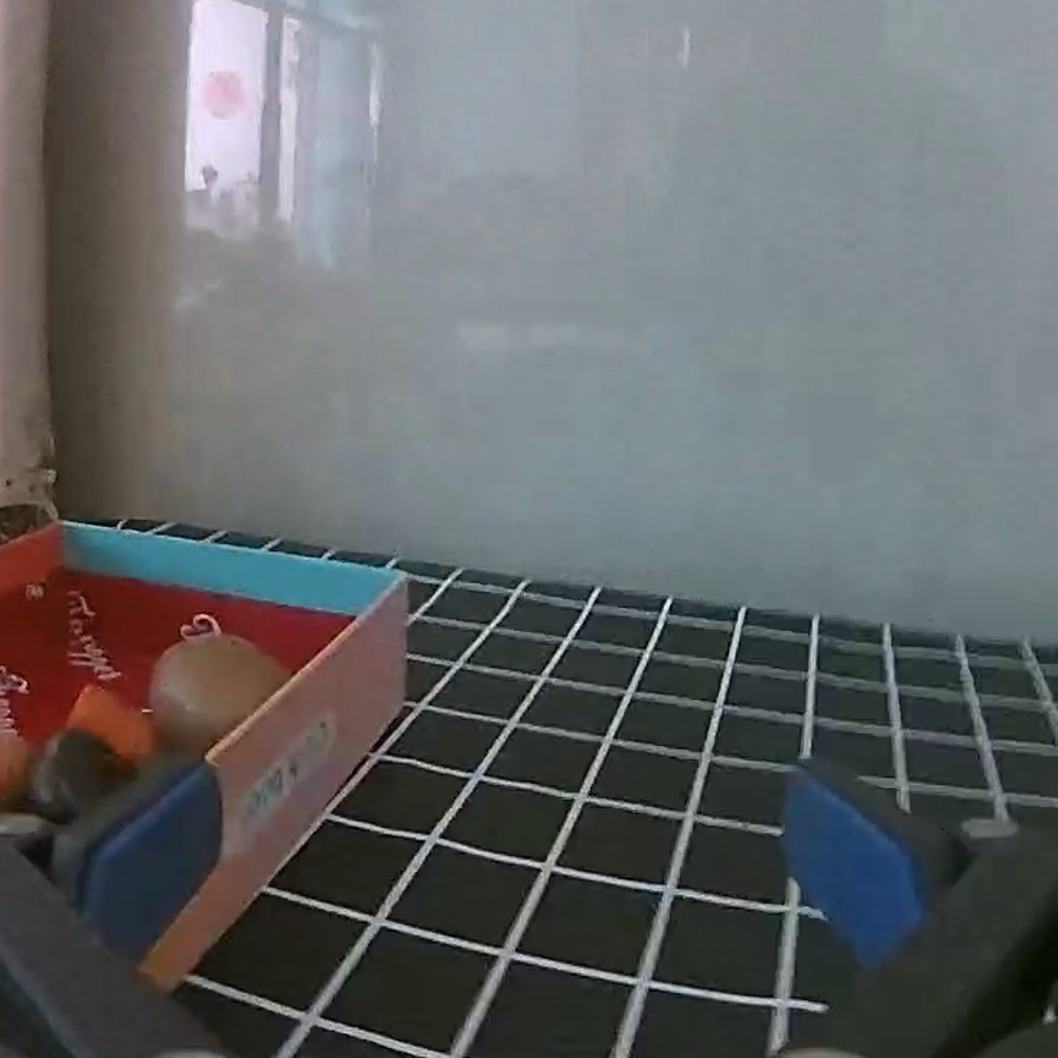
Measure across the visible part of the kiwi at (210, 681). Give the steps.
Real span ≈ 4.5 cm
Endpoints: (154, 729), (255, 644)
Span in pixels = √((255 − 154)² + (729 − 644)²) = 132 px
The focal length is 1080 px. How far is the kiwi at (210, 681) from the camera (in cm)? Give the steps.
Depth = focal length × real span ÷ span in pixels = 1080 × 4.5 ÷ 132 = 36.8 cm
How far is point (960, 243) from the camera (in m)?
0.52
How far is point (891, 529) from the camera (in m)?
0.56
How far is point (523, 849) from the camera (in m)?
0.34
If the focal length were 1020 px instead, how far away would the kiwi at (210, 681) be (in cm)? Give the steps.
Depth = focal length × real span ÷ span in pixels = 1020 × 4.5 ÷ 132 = 34.8 cm
